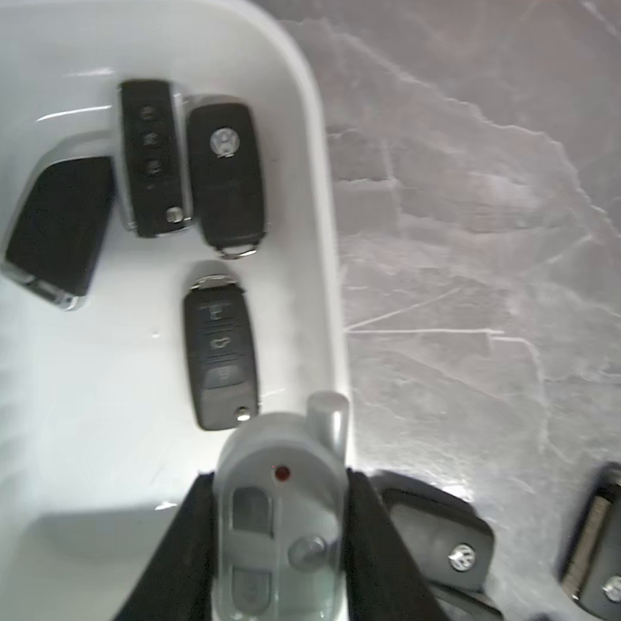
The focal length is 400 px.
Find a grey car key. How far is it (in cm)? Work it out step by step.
Location: (280, 531)
Edges: (215, 504), (347, 507)
Size in pixels = sqrt((347 - 215)**2 + (507 - 504)**2) = 132 px
True size ~ 2.5 cm
Distance from the camera = focal length * true size / size in pixels = 400 * 2.5 / 132 = 7.6 cm
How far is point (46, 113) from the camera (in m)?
0.196
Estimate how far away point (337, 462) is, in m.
0.077
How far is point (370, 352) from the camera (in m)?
0.217
